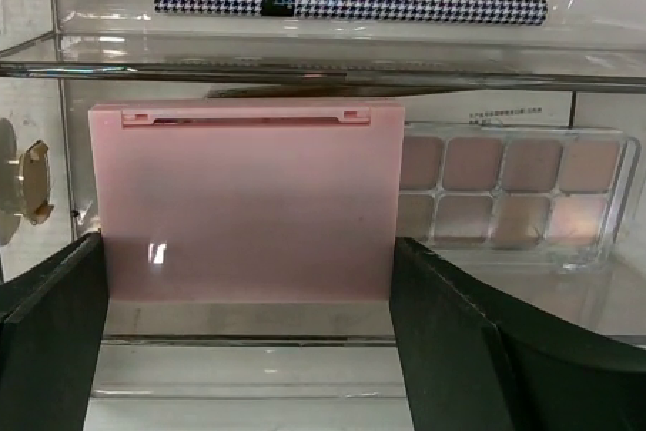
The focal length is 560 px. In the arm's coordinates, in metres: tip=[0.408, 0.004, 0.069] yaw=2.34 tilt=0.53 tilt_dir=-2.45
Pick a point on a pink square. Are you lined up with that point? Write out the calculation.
Pink square: pixel (247, 186)
Where the gripper would land: (247, 247)
Error right in the image: about 0.000 m
Error up in the image: about 0.020 m
Image right, in the arm's axes = (cos(yaw), sin(yaw)) = (cos(2.34), sin(2.34)) = (-0.696, 0.718)
Image up, in the arm's axes = (-sin(yaw), cos(yaw)) = (-0.718, -0.696)
Move = error right * image right + error up * image up = 0.000 * (-0.696, 0.718) + 0.020 * (-0.718, -0.696) = (-0.014, -0.014) m
Target = tip + move = (0.408, 0.004) + (-0.014, -0.014) = (0.394, -0.010) m
Distance to move = sqrt((-0.014)^2 + (-0.014)^2) = 0.01980 m
Lined up (within 0.02 m)? 0.01980 < 0.02, so yes
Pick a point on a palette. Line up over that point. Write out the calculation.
Palette: pixel (509, 193)
Where the gripper would land: (247, 247)
Error right in the image: about 0.092 m
Error up in the image: about -0.004 m
Image right, in the arm's axes = (cos(yaw), sin(yaw)) = (cos(2.34), sin(2.34)) = (-0.696, 0.718)
Image up, in the arm's axes = (-sin(yaw), cos(yaw)) = (-0.718, -0.696)
Move = error right * image right + error up * image up = 0.092 * (-0.696, 0.718) + (-0.004) * (-0.718, -0.696) = (-0.061, 0.069) m
Target = tip + move = (0.408, 0.004) + (-0.061, 0.069) = (0.347, 0.073) m
Distance to move = sqrt((-0.061)^2 + 0.069^2) = 0.092 m
Lined up before moving (within 0.02 m)? 0.092 >= 0.02, so no
